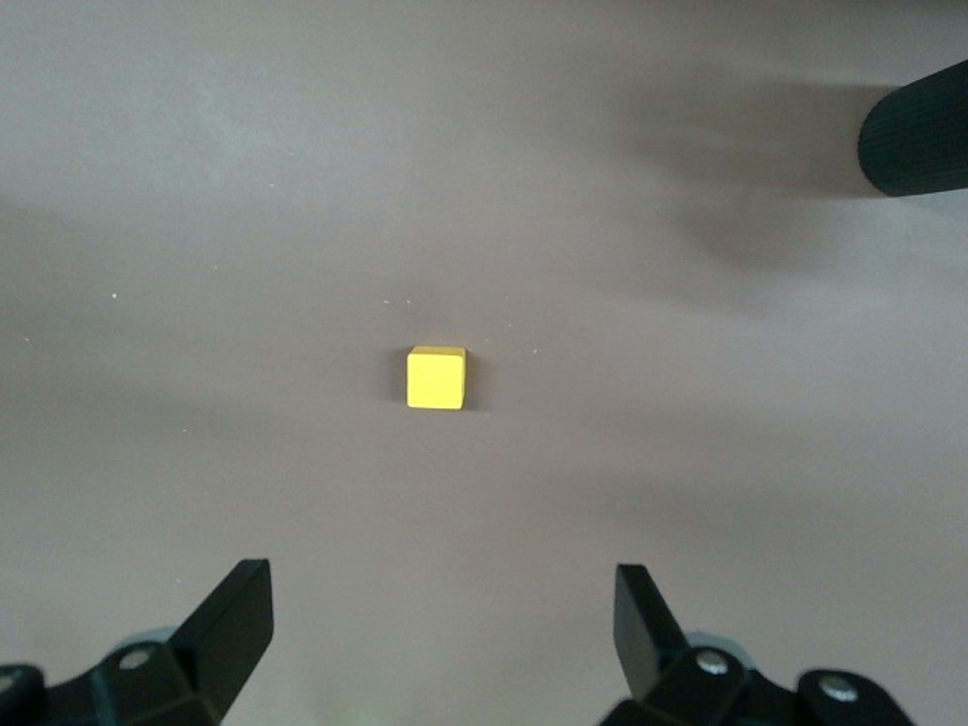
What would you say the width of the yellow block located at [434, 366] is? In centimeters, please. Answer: It measures about 5.2 centimeters.
